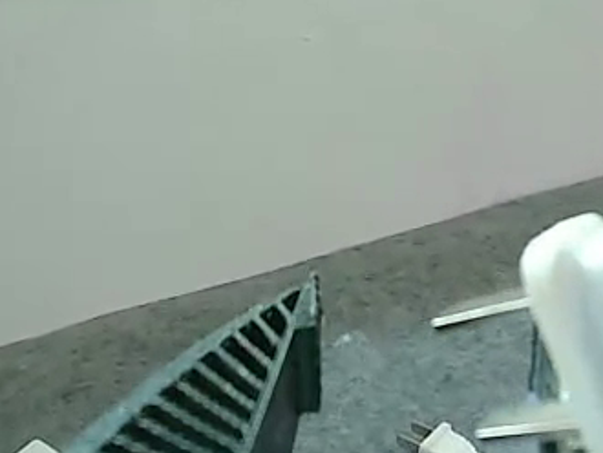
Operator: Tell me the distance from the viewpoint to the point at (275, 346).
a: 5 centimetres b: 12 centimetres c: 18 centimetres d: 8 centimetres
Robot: b
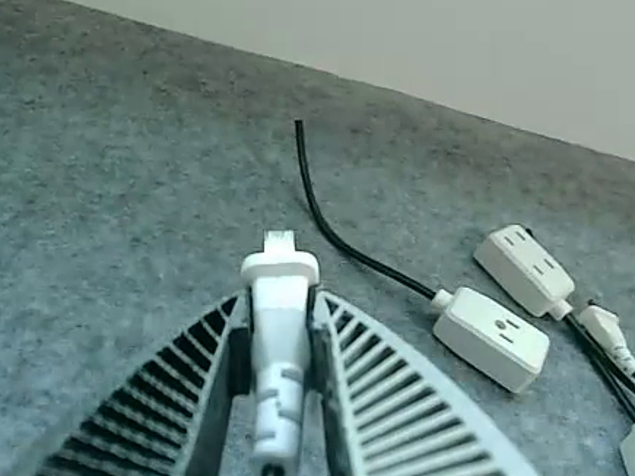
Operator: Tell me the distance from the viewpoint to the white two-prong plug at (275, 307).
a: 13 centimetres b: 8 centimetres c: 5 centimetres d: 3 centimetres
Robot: a
